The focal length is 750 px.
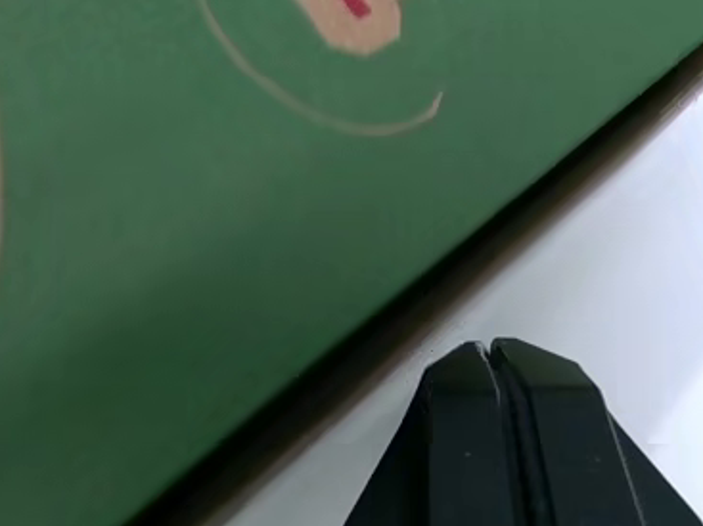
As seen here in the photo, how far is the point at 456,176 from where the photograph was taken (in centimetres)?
8.8

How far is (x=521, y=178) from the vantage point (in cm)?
9.1

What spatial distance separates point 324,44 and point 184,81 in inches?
0.66

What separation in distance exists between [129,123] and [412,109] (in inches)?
1.24

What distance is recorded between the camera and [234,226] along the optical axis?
0.080 metres

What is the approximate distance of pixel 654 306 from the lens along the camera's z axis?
0.519ft

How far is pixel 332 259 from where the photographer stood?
3.22 inches

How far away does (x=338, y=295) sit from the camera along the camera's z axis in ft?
0.265

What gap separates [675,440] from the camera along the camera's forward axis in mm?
149

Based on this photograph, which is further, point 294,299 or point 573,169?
point 573,169

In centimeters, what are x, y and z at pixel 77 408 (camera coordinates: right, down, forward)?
(-2.5, 1.4, 7.3)

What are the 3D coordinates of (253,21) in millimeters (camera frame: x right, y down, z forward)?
(-11, -27, 87)

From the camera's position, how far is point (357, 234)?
0.083 meters

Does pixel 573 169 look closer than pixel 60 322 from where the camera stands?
No

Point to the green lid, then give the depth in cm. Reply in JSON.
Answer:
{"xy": [108, 176], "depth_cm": 7.8}

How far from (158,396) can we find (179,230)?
17 mm

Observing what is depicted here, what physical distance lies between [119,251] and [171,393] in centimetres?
1.5
